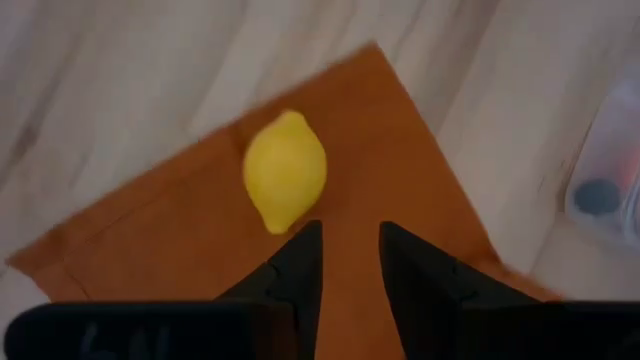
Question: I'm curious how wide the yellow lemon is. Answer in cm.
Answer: 4.5 cm

